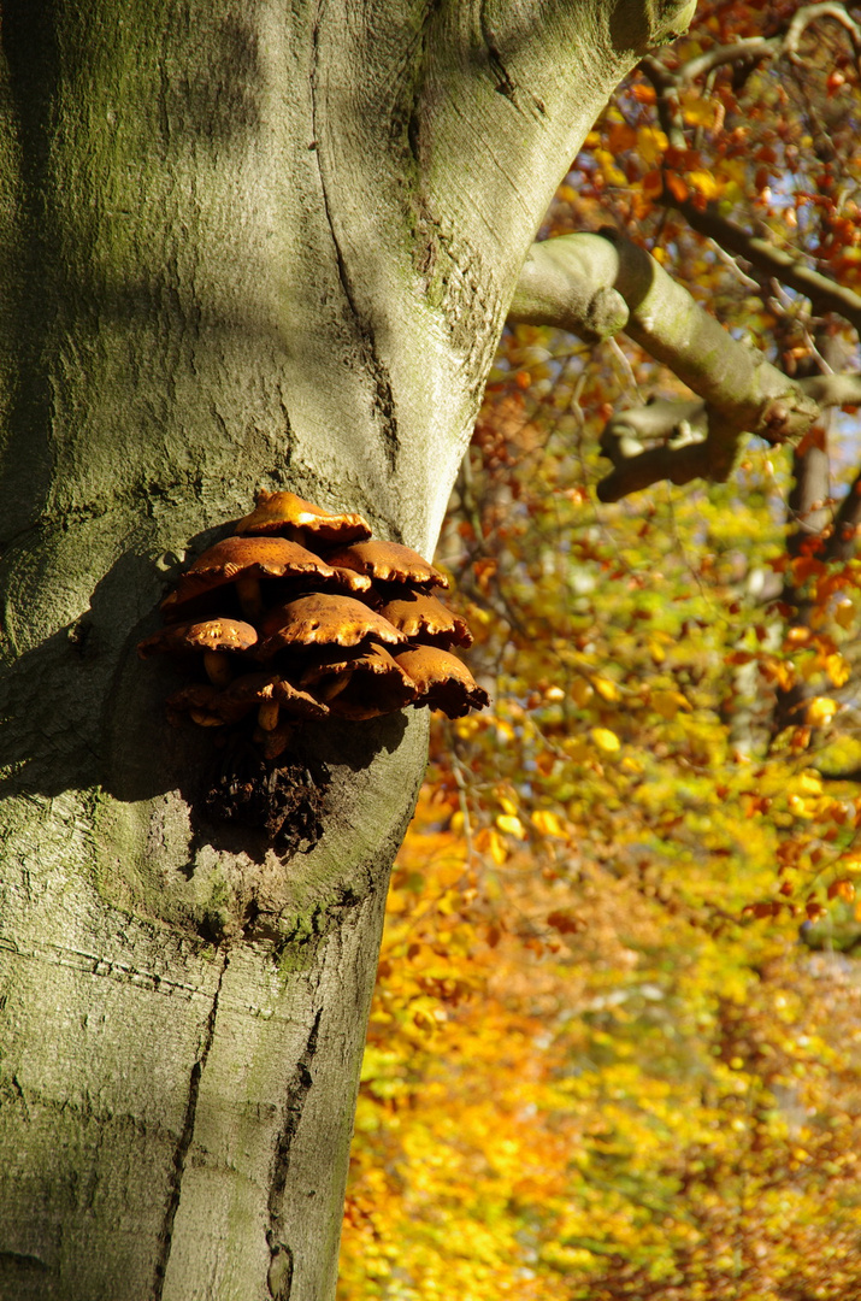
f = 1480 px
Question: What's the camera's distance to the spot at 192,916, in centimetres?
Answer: 102.1 cm.

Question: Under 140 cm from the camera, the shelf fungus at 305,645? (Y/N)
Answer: Y.

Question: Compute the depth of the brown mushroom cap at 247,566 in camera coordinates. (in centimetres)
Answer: 98.9 cm.

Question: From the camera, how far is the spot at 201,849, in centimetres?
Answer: 103.1 cm.

